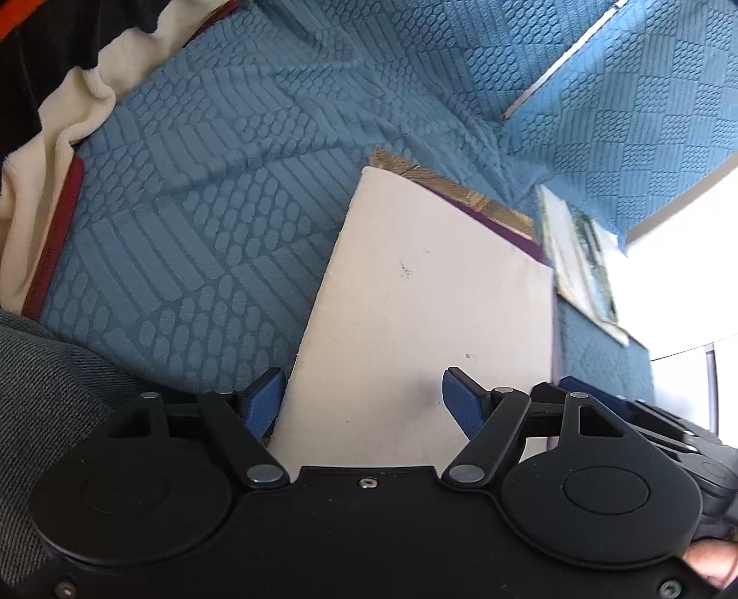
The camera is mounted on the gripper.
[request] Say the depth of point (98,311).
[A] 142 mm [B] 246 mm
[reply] [A] 142 mm
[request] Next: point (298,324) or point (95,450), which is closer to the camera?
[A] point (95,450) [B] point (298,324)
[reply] [A] point (95,450)
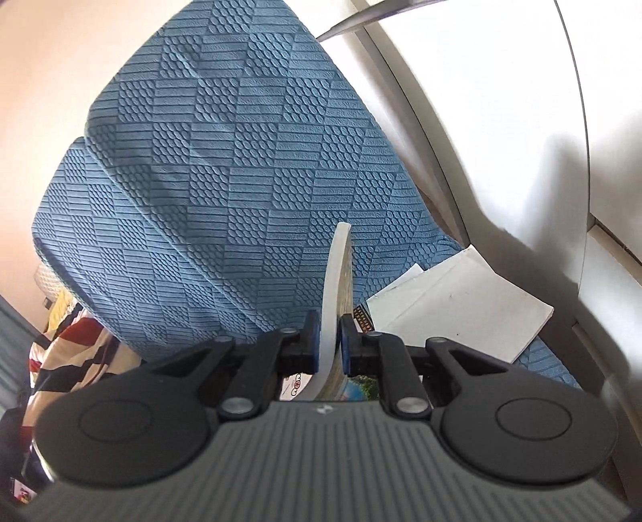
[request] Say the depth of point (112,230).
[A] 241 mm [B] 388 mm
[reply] [B] 388 mm
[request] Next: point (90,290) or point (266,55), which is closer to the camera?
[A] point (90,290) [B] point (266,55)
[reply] [B] point (266,55)
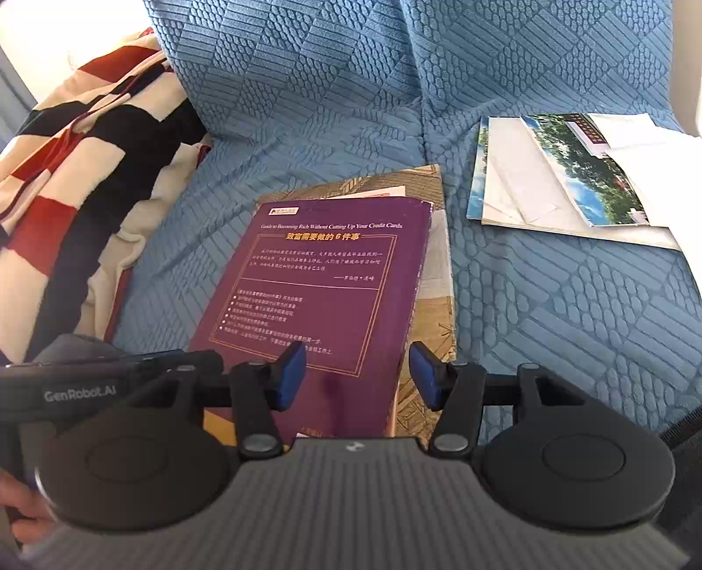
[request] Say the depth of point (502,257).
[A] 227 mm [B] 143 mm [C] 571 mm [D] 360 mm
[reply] [A] 227 mm
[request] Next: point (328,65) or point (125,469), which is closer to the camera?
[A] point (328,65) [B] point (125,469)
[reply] [B] point (125,469)
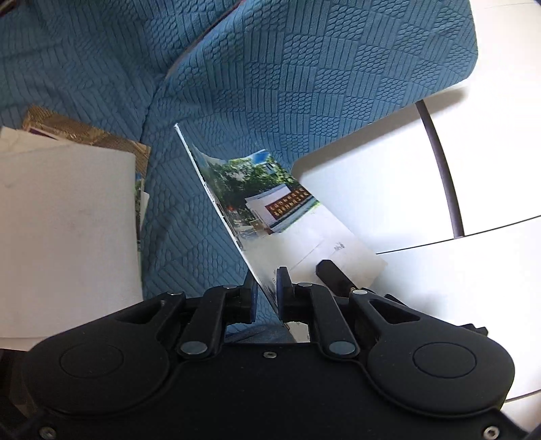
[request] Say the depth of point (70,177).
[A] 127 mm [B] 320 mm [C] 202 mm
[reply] [C] 202 mm
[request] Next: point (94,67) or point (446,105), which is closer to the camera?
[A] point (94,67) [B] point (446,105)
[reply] [A] point (94,67)
